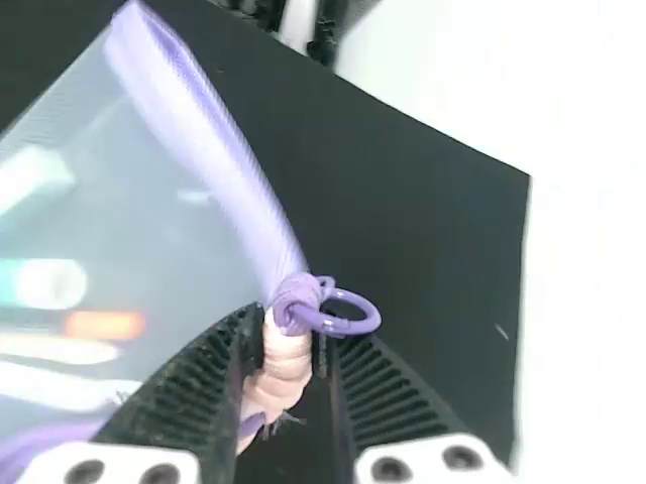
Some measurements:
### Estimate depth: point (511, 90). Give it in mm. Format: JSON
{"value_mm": 521}

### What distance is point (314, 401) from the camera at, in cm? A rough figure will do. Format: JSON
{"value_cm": 32}

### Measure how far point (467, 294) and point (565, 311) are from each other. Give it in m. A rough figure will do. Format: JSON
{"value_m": 0.14}

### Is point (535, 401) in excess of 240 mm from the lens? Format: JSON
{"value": true}

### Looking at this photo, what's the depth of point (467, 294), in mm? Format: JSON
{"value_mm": 412}

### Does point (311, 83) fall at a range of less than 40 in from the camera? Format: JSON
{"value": true}

